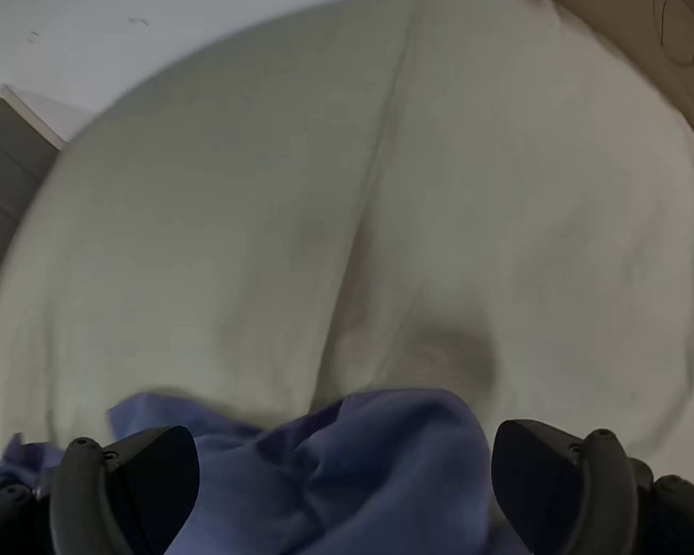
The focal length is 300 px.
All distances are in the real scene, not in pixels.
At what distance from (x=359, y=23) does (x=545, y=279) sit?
0.443m

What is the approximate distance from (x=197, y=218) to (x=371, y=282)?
160mm

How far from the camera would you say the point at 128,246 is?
9.60 inches

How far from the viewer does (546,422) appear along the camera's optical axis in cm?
11.2

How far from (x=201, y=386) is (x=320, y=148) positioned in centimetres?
19.3

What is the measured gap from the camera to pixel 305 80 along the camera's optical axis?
0.952 ft

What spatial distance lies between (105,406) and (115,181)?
312 mm

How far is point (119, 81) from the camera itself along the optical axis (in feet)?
1.920

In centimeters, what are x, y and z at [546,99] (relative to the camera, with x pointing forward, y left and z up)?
(20.1, -17.7, 16.0)

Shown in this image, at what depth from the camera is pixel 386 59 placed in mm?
275

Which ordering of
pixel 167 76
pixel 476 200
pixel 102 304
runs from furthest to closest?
pixel 167 76, pixel 102 304, pixel 476 200

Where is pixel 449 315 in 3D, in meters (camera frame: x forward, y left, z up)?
(0.147, -0.052, -0.019)

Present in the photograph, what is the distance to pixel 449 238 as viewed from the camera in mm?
165

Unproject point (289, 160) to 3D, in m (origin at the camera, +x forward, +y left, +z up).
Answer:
(0.229, 0.046, 0.094)

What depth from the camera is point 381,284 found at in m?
0.163

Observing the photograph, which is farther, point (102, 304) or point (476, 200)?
point (102, 304)

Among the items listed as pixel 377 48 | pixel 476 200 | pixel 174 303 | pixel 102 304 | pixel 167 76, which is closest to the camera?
pixel 476 200

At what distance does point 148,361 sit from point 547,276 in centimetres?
26.0

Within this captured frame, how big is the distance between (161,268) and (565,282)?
280 millimetres

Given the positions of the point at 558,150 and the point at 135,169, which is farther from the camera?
the point at 135,169

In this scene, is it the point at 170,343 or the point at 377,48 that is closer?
the point at 170,343

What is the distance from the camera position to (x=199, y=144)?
0.286 m

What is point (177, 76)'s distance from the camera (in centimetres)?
47.4
